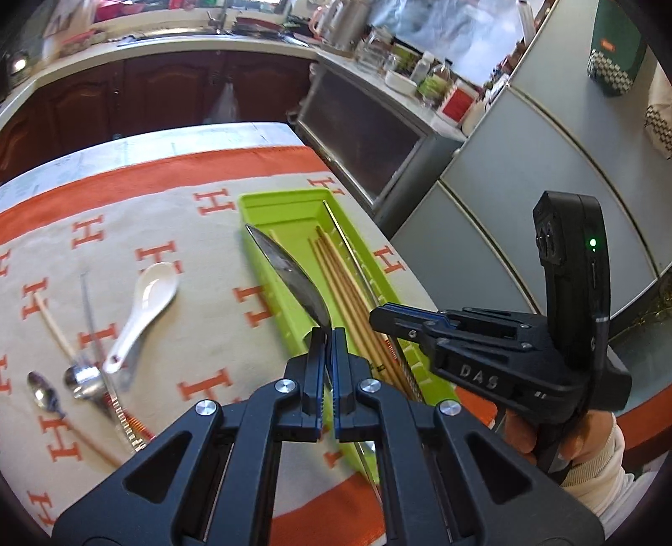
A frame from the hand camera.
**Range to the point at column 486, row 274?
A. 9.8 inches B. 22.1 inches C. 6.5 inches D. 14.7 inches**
B.

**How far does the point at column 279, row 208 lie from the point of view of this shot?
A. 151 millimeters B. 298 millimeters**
B.

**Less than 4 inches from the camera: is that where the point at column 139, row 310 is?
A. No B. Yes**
A.

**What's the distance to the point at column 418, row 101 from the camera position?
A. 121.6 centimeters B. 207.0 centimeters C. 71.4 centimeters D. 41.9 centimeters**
C.

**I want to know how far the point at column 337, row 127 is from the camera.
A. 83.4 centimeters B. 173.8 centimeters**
A.

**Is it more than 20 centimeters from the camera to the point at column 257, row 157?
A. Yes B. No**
A.

